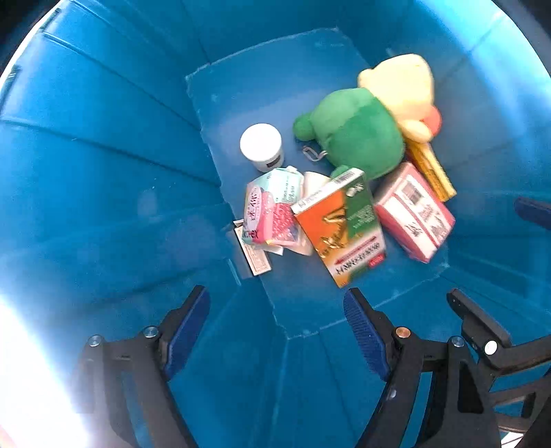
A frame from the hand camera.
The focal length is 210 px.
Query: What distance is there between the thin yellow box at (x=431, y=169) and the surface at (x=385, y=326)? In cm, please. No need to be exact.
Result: 22
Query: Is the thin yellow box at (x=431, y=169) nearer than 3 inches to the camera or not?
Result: No.
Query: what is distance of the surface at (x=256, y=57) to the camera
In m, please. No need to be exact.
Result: 0.24
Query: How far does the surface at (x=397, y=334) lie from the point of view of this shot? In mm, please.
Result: 69
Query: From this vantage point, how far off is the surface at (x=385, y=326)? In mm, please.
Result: 77
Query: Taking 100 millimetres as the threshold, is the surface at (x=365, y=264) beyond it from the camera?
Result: Yes.
